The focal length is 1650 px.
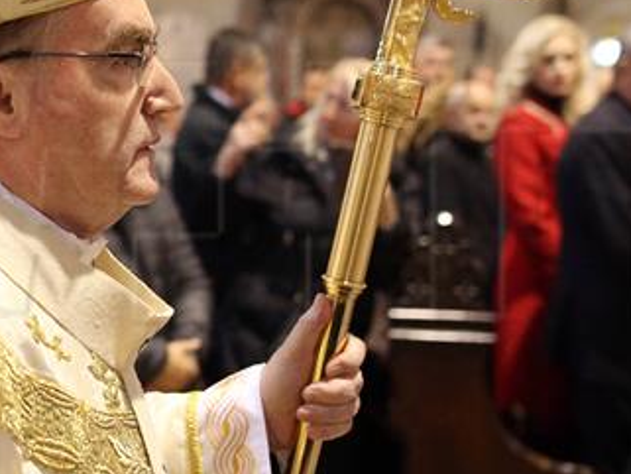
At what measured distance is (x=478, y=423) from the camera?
450 centimetres

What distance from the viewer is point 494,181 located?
5023 mm

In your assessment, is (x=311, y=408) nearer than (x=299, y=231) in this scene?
Yes

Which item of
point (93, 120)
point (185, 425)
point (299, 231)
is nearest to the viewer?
point (93, 120)

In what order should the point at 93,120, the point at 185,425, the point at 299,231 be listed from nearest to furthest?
the point at 93,120 < the point at 185,425 < the point at 299,231

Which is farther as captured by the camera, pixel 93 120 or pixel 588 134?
pixel 588 134

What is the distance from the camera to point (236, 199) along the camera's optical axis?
4544 mm

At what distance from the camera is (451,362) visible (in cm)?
448

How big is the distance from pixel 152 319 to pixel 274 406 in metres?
0.27

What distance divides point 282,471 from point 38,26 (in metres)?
2.56

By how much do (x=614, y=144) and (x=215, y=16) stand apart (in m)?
12.1

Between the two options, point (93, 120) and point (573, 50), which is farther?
point (573, 50)

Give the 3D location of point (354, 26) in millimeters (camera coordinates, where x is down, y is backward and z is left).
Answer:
(-2068, -16206, -386)

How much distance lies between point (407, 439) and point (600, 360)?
0.56 meters

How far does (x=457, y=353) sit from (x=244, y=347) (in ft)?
1.88

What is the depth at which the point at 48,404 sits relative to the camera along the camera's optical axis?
180cm

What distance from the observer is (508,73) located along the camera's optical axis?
5.07 meters

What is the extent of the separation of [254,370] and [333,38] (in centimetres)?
1409

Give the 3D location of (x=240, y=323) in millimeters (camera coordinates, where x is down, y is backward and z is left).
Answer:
(233, -4467, 202)

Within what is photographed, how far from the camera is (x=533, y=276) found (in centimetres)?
482

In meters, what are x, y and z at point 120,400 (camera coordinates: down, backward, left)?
(0.19, -1.96, 0.23)

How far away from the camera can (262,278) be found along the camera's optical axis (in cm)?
446

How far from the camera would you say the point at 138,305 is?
1.96 meters
